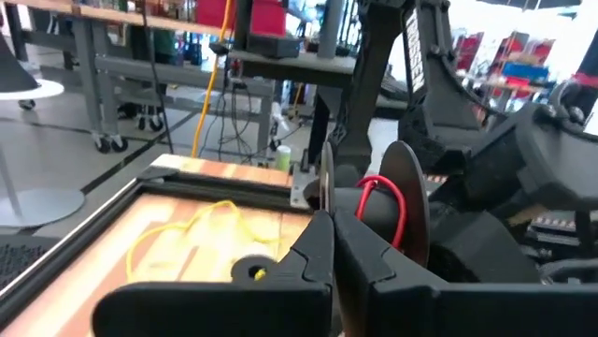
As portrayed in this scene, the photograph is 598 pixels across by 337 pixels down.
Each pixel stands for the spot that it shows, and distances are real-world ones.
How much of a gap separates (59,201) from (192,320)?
6.715ft

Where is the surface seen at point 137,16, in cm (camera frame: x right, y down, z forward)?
(-107.2, -101.5, 196.1)

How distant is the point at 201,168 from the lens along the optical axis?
27.36 inches

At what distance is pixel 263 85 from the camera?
79.98 inches

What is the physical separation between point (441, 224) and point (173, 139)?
9.125ft

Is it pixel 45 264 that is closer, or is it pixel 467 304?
pixel 467 304

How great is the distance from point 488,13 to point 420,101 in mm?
4569

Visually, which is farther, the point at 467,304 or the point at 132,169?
the point at 132,169

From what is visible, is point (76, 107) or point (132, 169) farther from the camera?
point (76, 107)

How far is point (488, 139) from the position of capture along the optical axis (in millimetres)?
227

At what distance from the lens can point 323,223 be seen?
0.300 ft

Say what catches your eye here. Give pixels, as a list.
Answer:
- black reel (417, 206)

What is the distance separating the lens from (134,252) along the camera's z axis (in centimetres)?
43.9

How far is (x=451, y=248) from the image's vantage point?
0.184m

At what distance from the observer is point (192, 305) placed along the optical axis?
0.034 m

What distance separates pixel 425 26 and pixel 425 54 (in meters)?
0.037

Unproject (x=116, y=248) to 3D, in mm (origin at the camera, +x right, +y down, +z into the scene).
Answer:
(-271, 113, 439)

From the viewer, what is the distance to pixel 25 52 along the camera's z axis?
273.6cm
